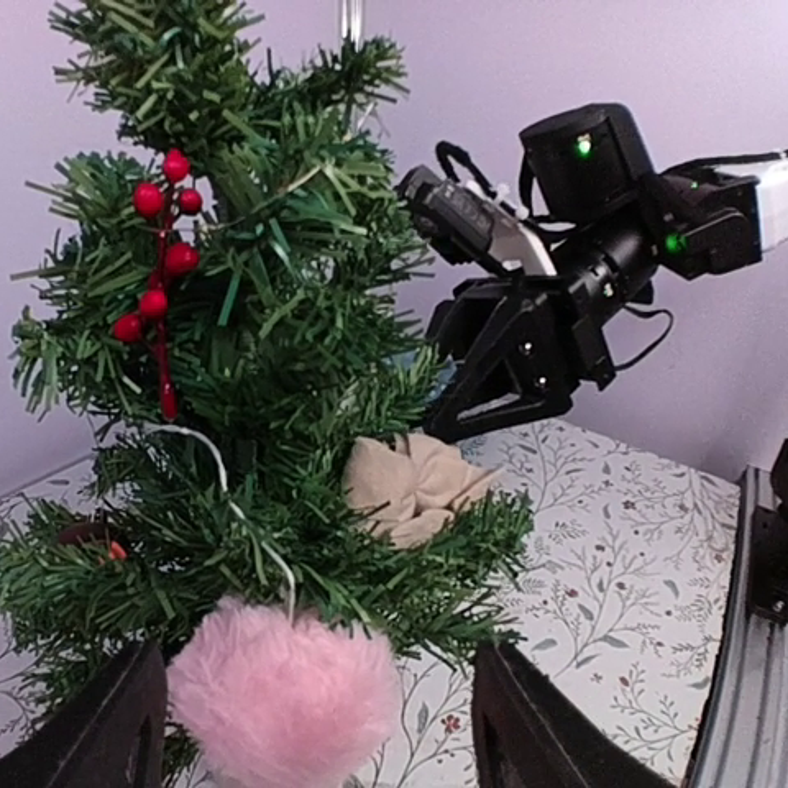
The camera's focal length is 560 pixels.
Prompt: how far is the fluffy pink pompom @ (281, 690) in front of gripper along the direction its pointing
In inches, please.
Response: 0.6 in.

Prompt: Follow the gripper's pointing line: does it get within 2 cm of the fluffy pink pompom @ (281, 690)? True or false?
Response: False.

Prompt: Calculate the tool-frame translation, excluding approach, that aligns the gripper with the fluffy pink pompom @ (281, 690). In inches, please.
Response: Left 0.3 in / down 1.2 in.

